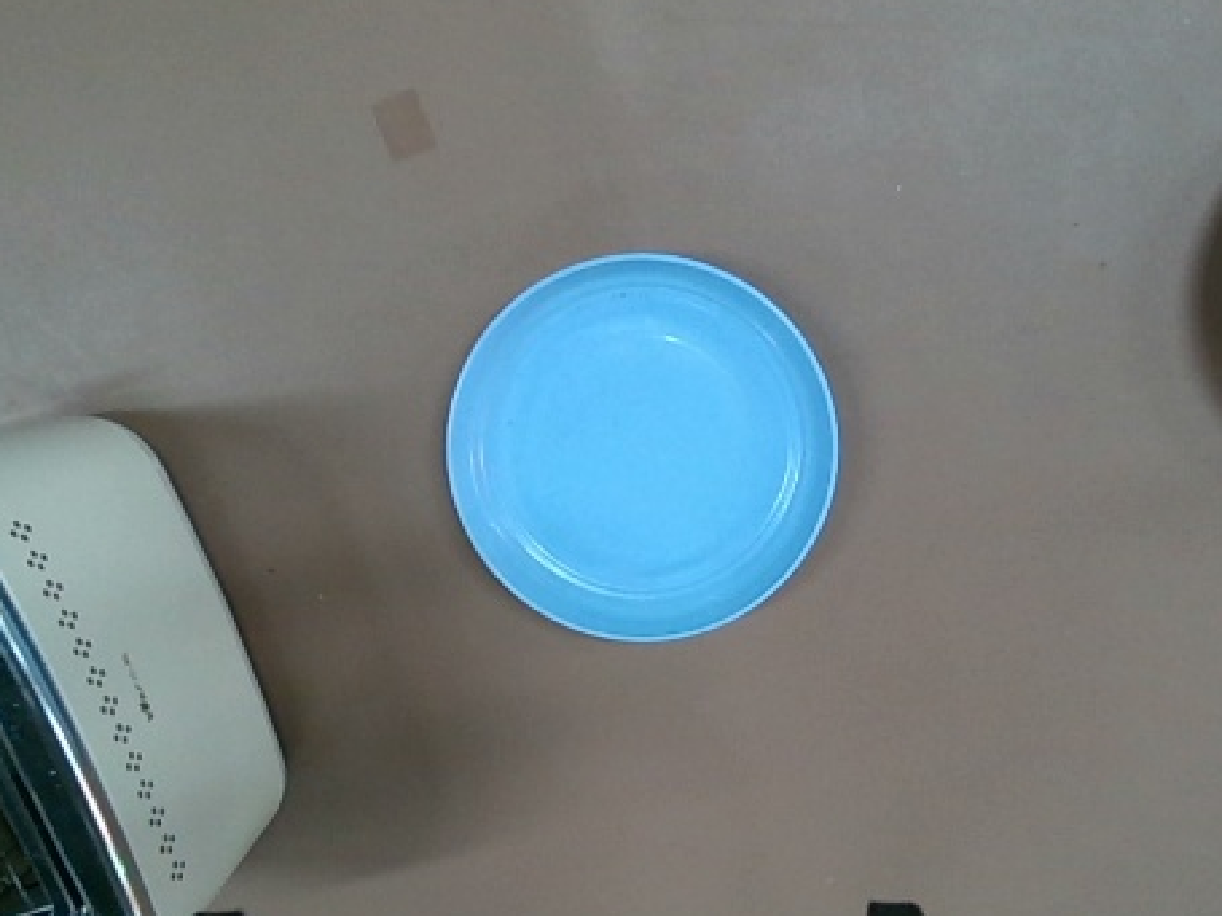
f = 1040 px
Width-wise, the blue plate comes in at 20.0 centimeters.
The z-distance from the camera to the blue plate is 54.0 centimeters.
